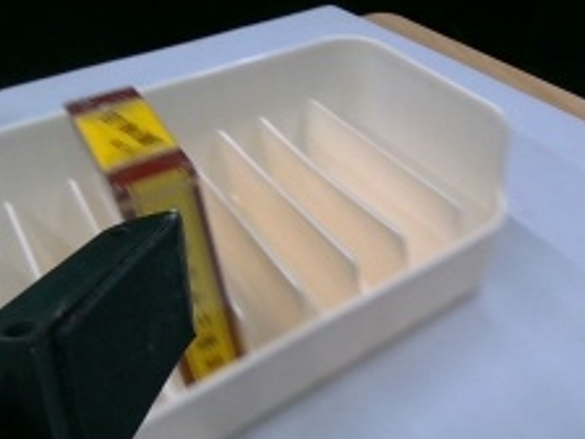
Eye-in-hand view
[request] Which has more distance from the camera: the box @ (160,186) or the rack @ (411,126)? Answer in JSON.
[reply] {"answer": "rack"}
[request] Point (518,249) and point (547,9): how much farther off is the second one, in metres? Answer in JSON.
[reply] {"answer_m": 0.998}
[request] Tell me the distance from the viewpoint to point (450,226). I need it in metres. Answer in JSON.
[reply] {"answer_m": 0.243}
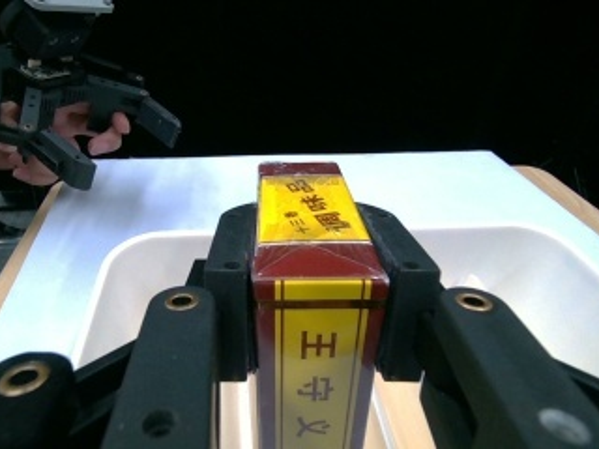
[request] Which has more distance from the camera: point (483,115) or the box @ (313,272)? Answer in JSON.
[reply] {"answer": "point (483,115)"}
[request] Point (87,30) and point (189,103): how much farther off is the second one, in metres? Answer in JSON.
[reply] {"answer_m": 0.659}
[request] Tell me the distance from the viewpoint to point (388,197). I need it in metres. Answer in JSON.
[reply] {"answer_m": 0.413}
